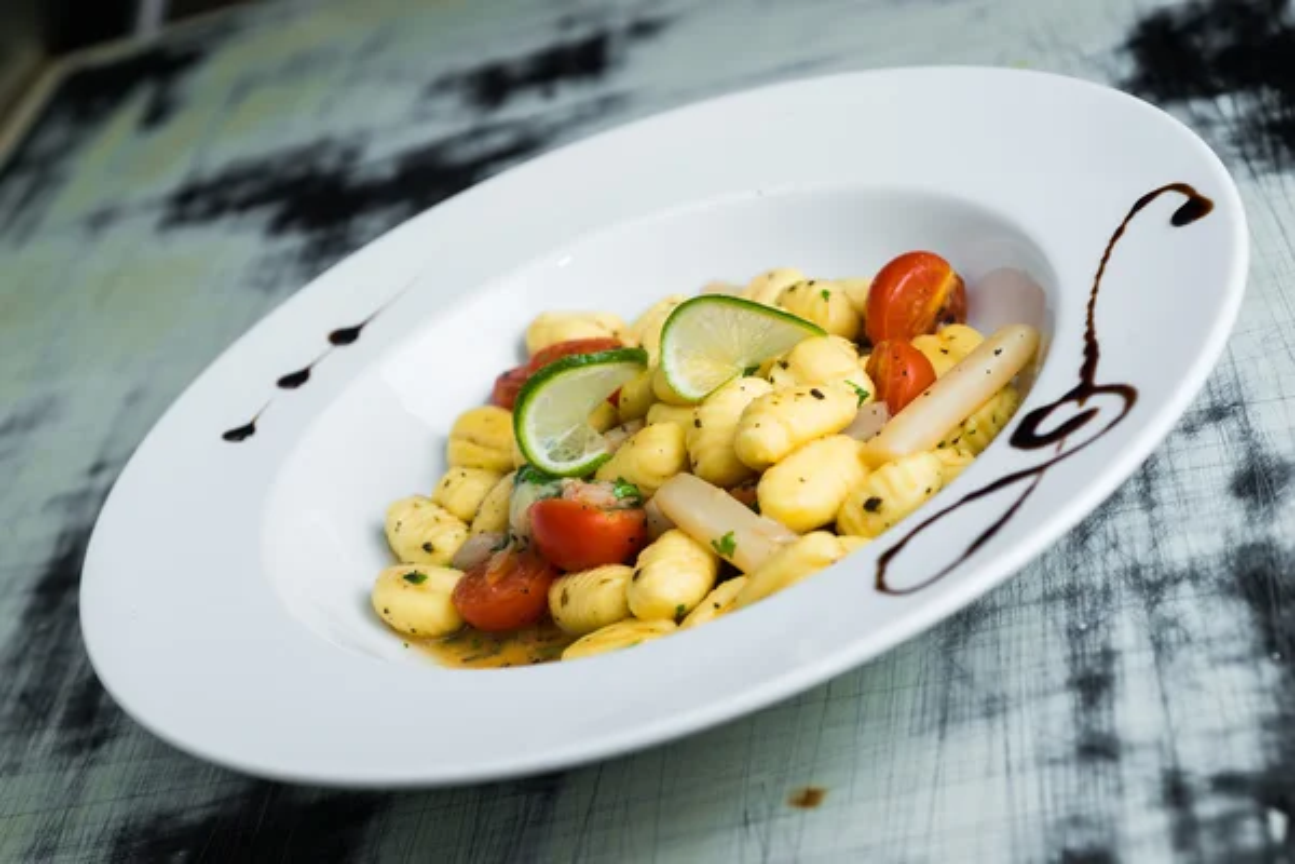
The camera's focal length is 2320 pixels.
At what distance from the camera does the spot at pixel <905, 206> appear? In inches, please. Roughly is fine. 23 inches, roughly.
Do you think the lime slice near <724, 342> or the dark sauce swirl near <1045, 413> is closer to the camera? The nearer one is the dark sauce swirl.
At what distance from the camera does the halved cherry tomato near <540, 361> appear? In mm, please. Close to 584 millimetres.
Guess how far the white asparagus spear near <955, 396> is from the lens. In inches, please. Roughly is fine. Somewhere near 20 inches.
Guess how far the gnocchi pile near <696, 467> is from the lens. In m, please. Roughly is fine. Its depth is about 0.52 metres.
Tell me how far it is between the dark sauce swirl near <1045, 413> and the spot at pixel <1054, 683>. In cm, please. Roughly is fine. They're about 5 centimetres apart.
